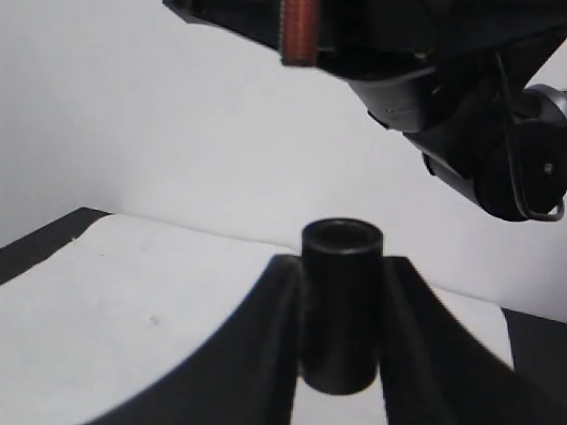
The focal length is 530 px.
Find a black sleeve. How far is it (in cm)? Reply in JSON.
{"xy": [341, 339], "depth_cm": 10.4}
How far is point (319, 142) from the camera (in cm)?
71.2
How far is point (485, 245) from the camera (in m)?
0.72
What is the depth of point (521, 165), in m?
0.26
